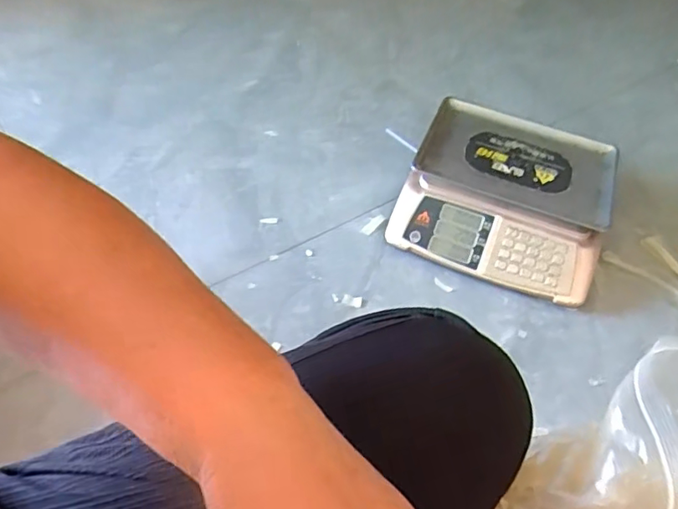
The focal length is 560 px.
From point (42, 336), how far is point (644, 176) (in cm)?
125.4

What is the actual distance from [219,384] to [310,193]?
2.839 feet

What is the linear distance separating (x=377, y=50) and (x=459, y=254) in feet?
2.234

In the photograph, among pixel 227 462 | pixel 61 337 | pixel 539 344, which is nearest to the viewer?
pixel 227 462

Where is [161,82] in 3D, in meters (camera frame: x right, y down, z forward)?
(-0.400, -0.388, 1.264)

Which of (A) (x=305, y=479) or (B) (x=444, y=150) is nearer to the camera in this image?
(A) (x=305, y=479)

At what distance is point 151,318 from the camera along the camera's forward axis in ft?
0.728

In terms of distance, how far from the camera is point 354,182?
3.566 feet

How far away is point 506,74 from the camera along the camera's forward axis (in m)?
1.348

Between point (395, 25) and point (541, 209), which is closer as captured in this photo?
point (541, 209)

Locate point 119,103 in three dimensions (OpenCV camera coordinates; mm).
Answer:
(-504, -347, 1285)

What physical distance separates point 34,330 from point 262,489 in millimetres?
120

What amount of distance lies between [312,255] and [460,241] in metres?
0.253

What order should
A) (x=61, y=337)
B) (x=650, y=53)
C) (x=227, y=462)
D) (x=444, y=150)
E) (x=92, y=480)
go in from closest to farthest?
(x=227, y=462)
(x=61, y=337)
(x=92, y=480)
(x=444, y=150)
(x=650, y=53)

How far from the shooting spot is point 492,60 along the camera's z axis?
53.70 inches

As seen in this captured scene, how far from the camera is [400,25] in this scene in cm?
144.8

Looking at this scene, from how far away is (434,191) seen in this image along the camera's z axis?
3.181 feet

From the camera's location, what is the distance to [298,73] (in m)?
1.303

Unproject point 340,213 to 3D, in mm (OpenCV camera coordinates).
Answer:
(2, -74, 1025)

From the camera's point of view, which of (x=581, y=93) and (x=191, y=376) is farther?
(x=581, y=93)

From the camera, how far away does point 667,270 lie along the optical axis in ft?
3.289

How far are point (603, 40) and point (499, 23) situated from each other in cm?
28.4

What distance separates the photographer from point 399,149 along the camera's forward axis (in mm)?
1169
